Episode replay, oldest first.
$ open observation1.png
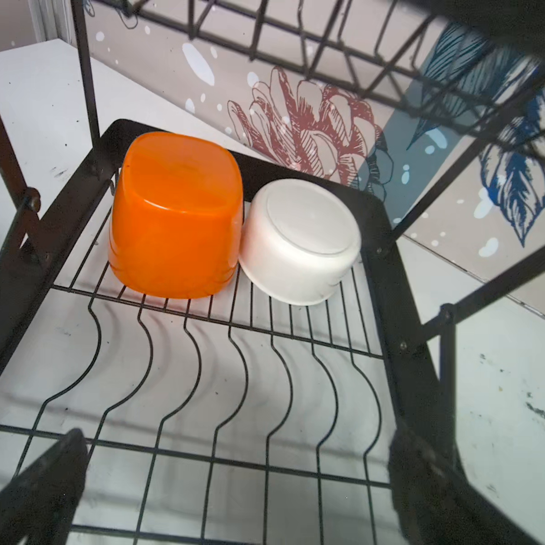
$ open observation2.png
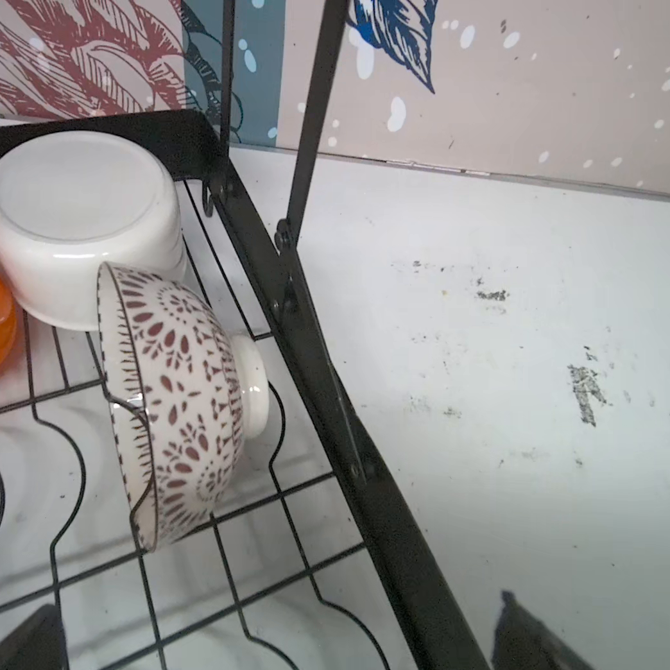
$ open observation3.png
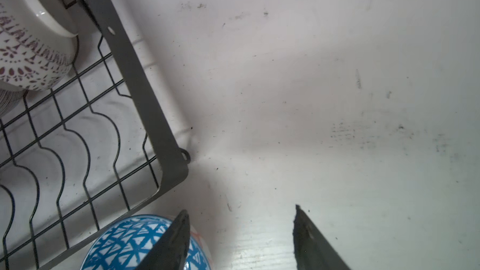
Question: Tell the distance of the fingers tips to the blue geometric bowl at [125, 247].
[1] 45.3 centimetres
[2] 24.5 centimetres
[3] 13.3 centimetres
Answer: 3

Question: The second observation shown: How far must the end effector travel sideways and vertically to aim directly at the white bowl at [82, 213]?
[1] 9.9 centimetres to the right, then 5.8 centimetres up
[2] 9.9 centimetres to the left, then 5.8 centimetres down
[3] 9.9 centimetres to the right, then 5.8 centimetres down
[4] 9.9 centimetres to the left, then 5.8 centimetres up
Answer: 4

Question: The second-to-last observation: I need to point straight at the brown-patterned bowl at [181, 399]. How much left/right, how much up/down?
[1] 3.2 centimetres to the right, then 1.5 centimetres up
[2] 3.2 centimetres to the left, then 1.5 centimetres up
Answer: 2

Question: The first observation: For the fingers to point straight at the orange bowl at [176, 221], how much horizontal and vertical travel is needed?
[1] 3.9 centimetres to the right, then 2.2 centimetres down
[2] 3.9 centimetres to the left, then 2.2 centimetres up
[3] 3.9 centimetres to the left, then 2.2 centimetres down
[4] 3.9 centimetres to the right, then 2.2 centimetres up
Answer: 2

